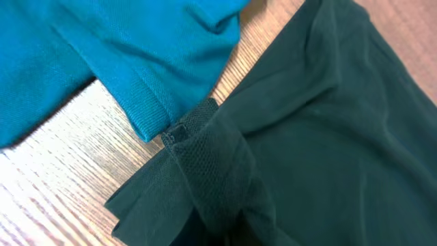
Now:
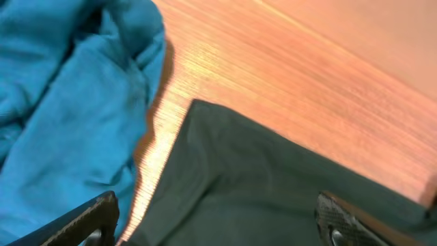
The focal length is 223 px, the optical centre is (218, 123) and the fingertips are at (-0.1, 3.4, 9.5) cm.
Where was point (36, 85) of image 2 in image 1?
out of view
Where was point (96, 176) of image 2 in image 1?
[200, 4]
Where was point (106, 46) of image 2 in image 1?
out of view
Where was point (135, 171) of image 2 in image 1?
[239, 32]
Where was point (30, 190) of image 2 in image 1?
out of view
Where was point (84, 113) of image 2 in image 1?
out of view
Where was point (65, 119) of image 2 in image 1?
out of view
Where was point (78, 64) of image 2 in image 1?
out of view
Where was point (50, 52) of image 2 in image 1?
out of view
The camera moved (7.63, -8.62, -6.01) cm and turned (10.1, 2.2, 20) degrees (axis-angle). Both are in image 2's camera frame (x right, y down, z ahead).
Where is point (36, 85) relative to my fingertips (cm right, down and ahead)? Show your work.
Same point in image 1: out of view, so can't triangulate
Depth: about 20.0 cm
Right of the camera: about -16.7 cm
Down from the camera: about -3.5 cm
From the fingertips = (right, down, depth) - fingertips = (-16.7, -3.5, 20.0) - (-0.1, 3.4, 9.5) = (-16.6, -6.9, 10.5) cm
Is that point where the fingertips would close? no
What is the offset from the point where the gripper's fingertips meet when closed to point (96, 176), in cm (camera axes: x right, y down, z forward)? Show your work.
Same point in image 1: (200, 4)
Lens distortion: small
Corrected for the turn = (200, 4) rotated by (-10.1, -2.2, -20) degrees = (162, 63)
Disparity in y = 63 - 176 = -113 px
Pixels from centre = 63 - 123 = -60 px
Depth = (focal length * move down - pixels from centre * move ahead) / disparity = (223 * (-8.62) - (-60) * (-6.01)) / (-113) = (-1922.26 - 360.6) / (-113) = -2282.86 / (-113) = 20.2 cm
Right of the camera: about -11.2 cm
Down from the camera: about 4.9 cm
From the fingertips = (right, down, depth) - fingertips = (-11.2, 4.9, 20.2) - (-0.1, 3.4, 9.5) = (-11.1, 1.5, 10.7) cm
Is that point where the fingertips would close? no
